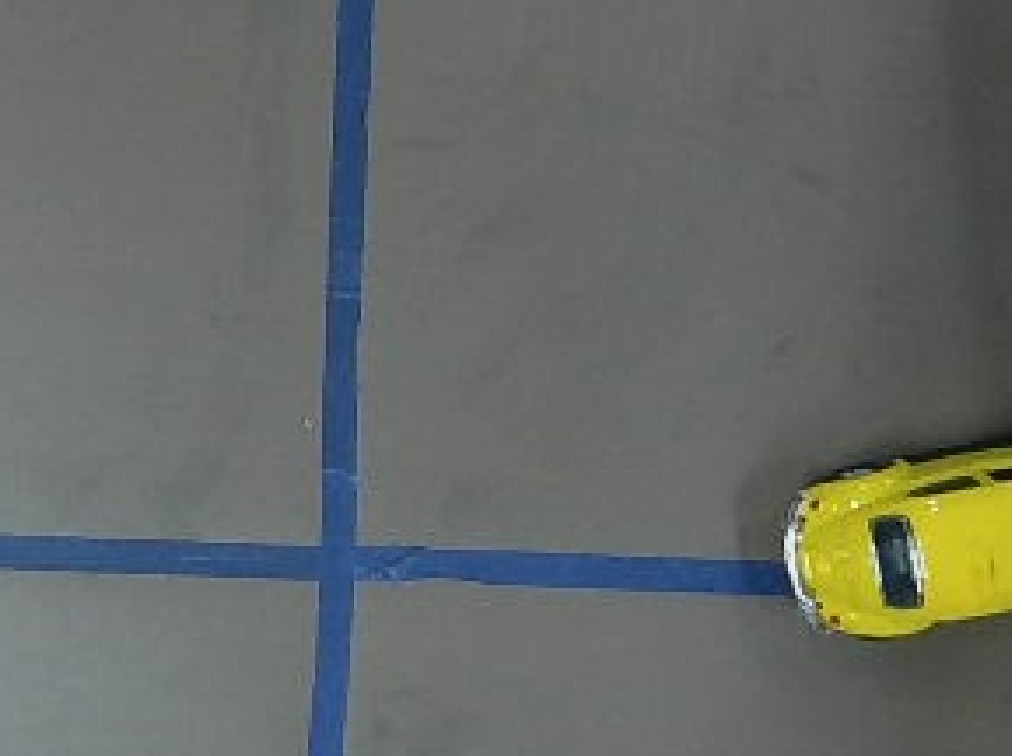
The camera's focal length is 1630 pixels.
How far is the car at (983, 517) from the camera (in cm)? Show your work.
Real span ≈ 4.5 cm
Opposite edges: (970, 450), (1002, 611)
Span in the image = √((1002 - 970)² + (611 - 450)²) = 164 px
Depth = focal length × real span / span in the image = 1630 × 4.5 / 164 = 44.7 cm
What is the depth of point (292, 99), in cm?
46.0
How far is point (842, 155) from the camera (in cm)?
46.2
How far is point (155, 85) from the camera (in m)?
0.459
